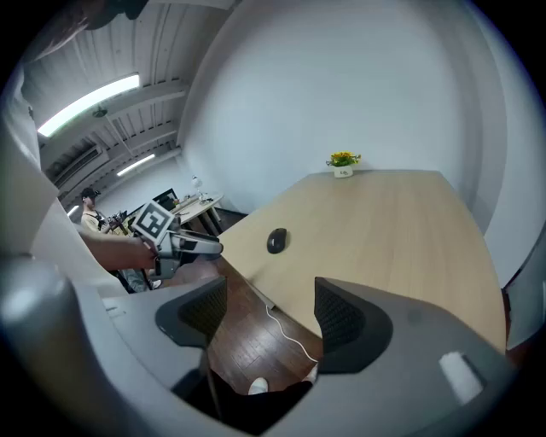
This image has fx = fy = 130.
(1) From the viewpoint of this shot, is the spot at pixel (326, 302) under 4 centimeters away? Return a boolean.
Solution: false
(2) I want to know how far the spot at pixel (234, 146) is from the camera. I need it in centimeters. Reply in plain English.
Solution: From where the picture was taken, the spot at pixel (234, 146) is about 157.5 centimeters away.
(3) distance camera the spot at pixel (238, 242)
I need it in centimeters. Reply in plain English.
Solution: The depth of the spot at pixel (238, 242) is 52.3 centimeters.
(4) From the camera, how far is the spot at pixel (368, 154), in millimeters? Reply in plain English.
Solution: The spot at pixel (368, 154) lies at roughly 693 millimeters from the camera.
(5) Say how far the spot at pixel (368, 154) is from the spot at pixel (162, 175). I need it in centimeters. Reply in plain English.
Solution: The estimated distance from the spot at pixel (162, 175) to the spot at pixel (368, 154) is 546.4 centimeters.
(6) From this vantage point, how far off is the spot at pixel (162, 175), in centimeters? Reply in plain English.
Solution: The spot at pixel (162, 175) has a depth from the camera of 358.1 centimeters.
